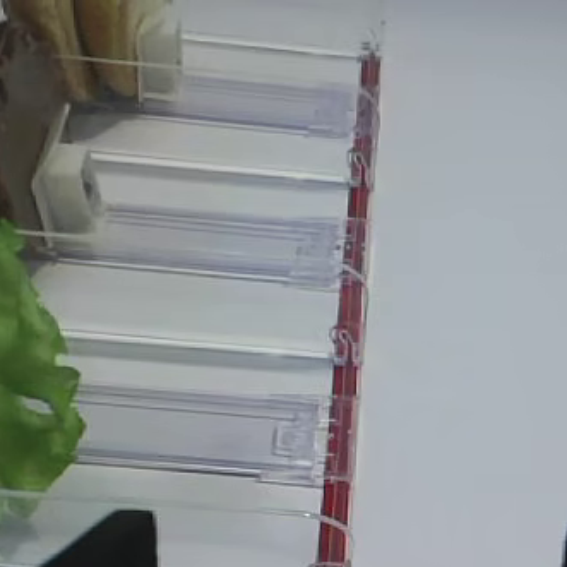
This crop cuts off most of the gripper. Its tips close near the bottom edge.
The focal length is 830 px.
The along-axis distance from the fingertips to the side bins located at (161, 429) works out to 7.9 inches.
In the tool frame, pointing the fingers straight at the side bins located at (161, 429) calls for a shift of 3.2 inches left and 2.8 inches down.
